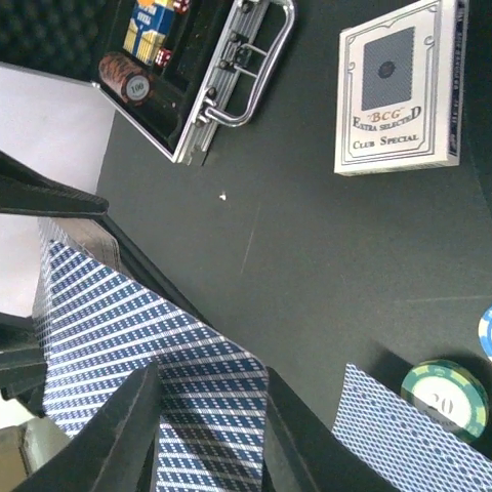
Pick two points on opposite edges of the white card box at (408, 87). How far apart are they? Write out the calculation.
True size ~ 6.8 cm
Edges: (338, 84), (462, 90)
Apparent size = sqrt((462 - 338)**2 + (90 - 84)**2) = 124 px
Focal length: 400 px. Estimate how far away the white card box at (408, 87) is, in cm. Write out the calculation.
Distance from the camera = focal length * true size / apparent size = 400 * 6.8 / 124 = 21.9 cm
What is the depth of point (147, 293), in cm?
10.2
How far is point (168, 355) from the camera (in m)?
0.097
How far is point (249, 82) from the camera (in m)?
0.333
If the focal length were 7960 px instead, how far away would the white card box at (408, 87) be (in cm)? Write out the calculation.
Distance from the camera = focal length * true size / apparent size = 7960 * 6.8 / 124 = 436.5 cm
